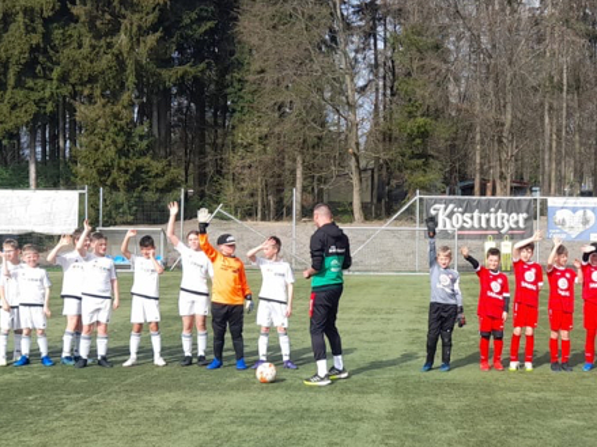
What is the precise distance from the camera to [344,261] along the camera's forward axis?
10535 millimetres

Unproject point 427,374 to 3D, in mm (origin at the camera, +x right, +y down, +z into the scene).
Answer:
(1667, 1959, 11306)

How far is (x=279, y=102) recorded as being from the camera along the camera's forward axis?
4469 centimetres

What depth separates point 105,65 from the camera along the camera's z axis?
4585cm

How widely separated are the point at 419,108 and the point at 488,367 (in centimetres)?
3247

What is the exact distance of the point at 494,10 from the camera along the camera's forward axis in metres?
39.8

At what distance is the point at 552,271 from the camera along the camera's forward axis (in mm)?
11570

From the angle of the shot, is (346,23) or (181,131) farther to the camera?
(181,131)

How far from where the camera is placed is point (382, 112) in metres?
46.8

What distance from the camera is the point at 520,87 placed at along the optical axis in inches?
1637

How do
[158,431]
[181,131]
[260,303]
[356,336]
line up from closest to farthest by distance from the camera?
[158,431], [260,303], [356,336], [181,131]

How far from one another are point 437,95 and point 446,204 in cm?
1368

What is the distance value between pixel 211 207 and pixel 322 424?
133ft

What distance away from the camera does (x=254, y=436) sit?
8128 mm

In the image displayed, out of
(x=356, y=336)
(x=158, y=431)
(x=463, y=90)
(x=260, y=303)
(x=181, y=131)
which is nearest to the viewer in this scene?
(x=158, y=431)

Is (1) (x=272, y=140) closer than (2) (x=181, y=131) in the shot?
Yes

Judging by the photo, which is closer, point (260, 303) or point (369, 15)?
point (260, 303)

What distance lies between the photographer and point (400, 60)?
42441 mm

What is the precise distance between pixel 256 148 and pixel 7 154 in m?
14.4

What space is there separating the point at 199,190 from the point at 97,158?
10035mm

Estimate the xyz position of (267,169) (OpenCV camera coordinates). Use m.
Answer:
(-1.49, -2.76, 46.44)

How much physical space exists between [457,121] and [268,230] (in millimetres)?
11554

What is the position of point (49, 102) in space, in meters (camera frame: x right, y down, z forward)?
(-12.13, -5.95, 47.26)
